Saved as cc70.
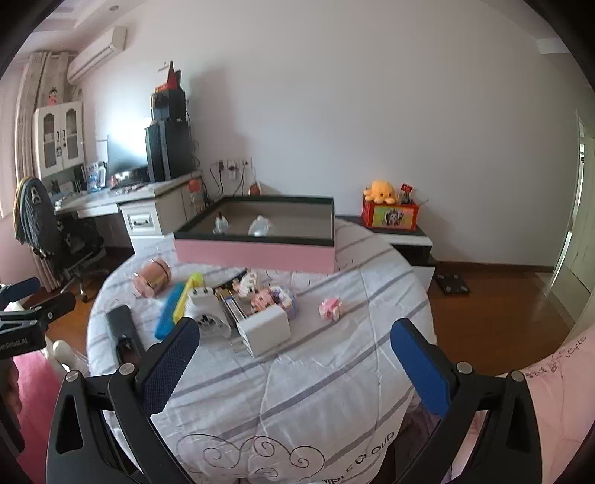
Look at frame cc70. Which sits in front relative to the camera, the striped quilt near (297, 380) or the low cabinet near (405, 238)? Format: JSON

{"value": "striped quilt"}

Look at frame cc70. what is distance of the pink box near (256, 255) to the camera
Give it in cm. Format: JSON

{"value_cm": 35.5}

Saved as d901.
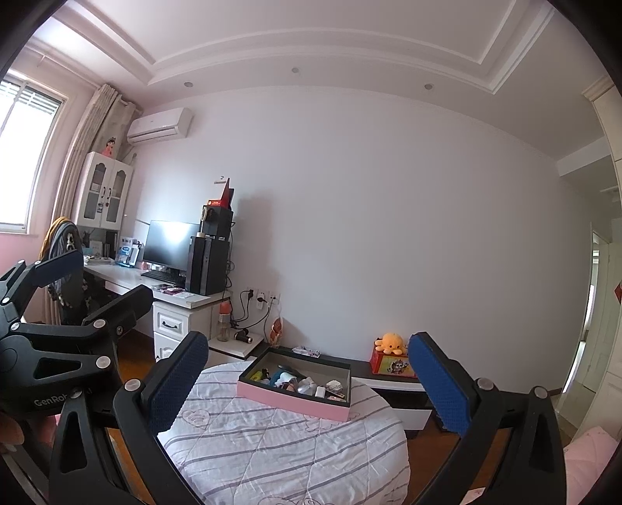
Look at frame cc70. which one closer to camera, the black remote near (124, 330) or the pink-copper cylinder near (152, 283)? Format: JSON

{"value": "black remote"}

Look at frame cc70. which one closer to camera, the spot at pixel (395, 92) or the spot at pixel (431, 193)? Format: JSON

{"value": "spot at pixel (395, 92)"}

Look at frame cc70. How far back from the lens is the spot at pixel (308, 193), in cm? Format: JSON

{"value_cm": 143.7}

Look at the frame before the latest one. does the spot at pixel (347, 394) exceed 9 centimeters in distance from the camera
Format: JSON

{"value": true}

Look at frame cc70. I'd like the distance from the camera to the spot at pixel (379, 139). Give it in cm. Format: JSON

{"value_cm": 122.1}

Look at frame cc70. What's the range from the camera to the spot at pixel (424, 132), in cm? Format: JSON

{"value_cm": 114.7}

